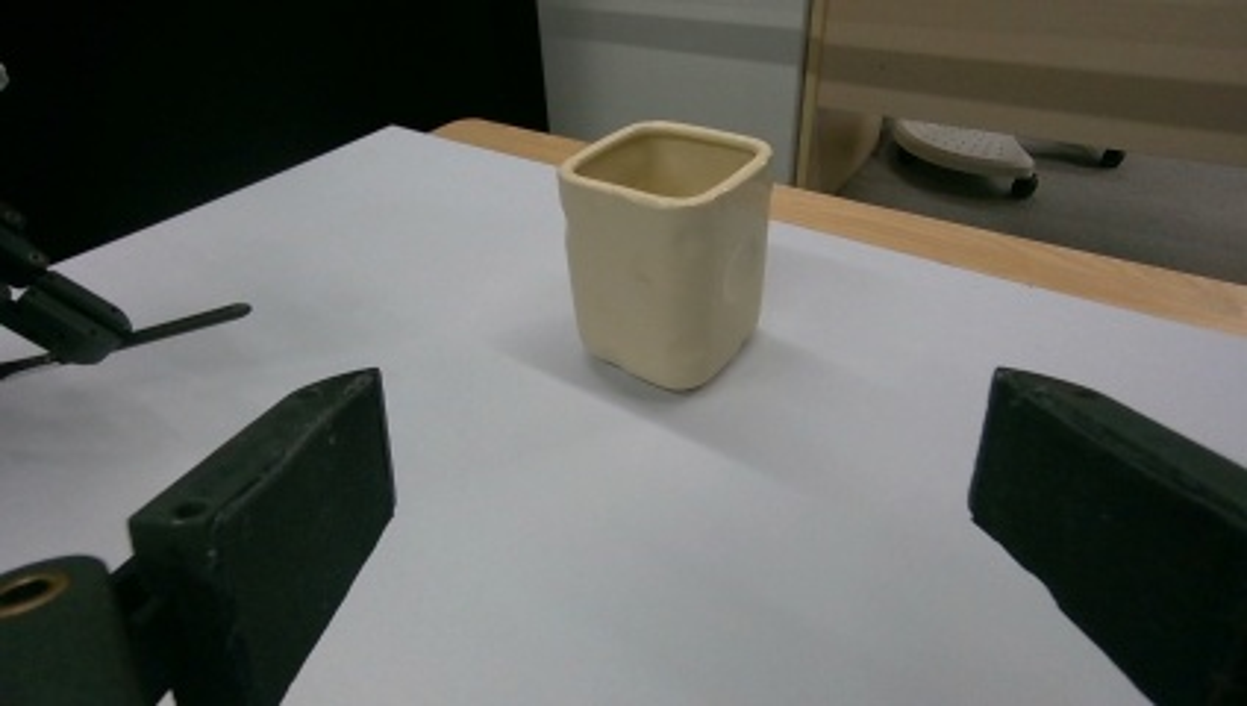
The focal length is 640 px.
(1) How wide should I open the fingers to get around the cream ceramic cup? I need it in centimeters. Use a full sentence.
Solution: The cream ceramic cup is approximately 9.3 centimeters in width.
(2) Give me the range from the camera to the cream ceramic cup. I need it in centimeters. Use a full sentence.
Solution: The cream ceramic cup appears at a camera distance of 26.9 centimeters.
